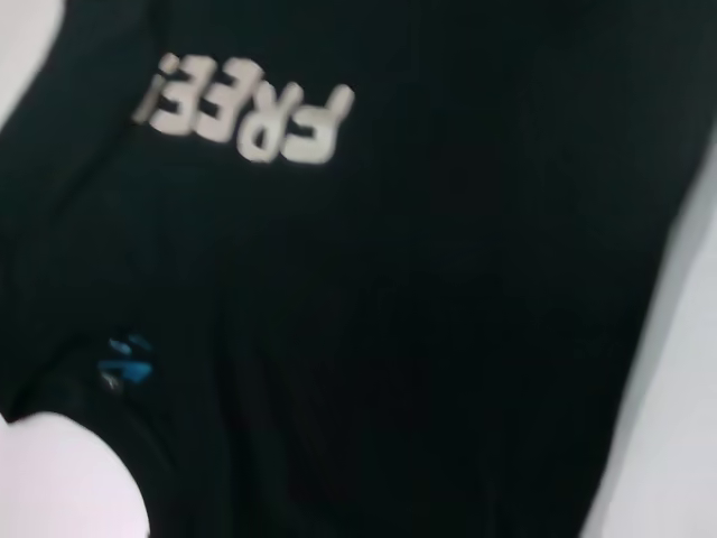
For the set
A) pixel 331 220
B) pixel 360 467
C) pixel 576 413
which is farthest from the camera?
pixel 331 220

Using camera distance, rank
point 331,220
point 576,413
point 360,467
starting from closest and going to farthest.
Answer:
point 576,413 → point 360,467 → point 331,220

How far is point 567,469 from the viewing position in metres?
0.266

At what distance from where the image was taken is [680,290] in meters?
0.263

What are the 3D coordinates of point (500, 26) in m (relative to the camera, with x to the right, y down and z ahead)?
(0.067, -0.121, 0.339)

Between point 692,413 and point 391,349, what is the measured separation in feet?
0.418

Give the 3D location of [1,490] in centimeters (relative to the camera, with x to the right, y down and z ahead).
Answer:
(-22.8, 13.8, 42.9)

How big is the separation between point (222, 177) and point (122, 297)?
3.80 inches

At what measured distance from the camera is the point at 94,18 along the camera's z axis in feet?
1.737

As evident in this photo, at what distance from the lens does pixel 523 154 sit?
311 mm

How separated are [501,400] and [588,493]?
48 mm

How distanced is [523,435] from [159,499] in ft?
0.643

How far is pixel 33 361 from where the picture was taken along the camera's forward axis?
445mm

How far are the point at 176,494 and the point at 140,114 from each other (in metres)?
0.257

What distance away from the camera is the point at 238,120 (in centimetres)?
41.6

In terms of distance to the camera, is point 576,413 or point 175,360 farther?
point 175,360

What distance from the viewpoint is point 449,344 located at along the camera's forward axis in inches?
11.95

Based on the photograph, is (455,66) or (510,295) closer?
(510,295)

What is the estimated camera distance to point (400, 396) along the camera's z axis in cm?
30.8

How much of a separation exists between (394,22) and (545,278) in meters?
0.175

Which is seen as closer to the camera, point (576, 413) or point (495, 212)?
point (576, 413)

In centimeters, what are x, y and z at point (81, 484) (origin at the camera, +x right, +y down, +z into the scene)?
(-16.3, 12.3, 39.5)

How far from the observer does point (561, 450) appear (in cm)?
26.9
